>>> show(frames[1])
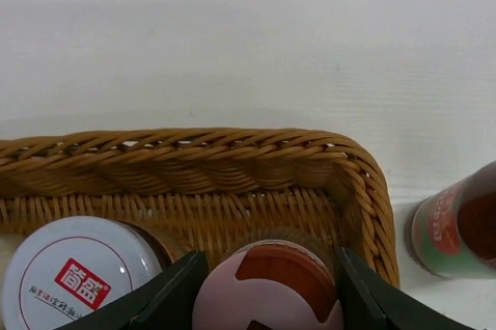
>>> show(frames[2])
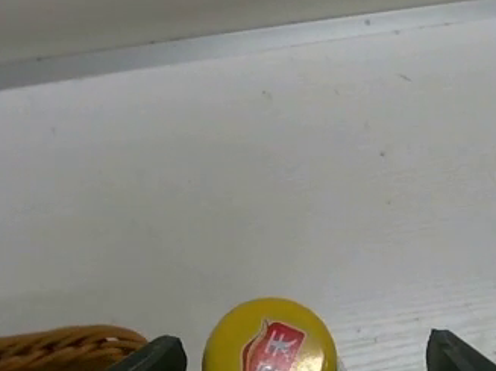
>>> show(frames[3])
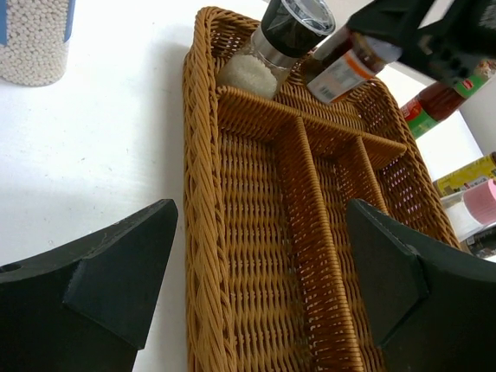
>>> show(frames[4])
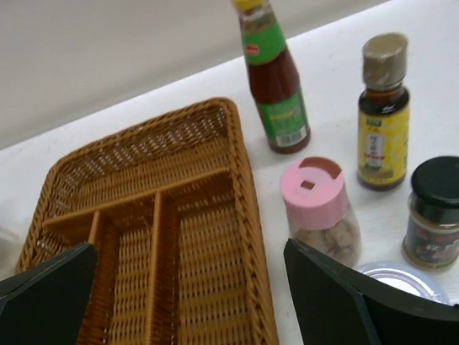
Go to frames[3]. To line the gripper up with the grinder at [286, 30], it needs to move 18 mm to the right.
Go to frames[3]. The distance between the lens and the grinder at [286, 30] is 282 mm.
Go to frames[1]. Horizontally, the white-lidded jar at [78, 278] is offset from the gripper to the left.
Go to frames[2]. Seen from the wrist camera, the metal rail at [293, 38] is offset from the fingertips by 13 mm to the left.
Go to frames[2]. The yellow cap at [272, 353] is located 9 mm from the end effector's fingertips.
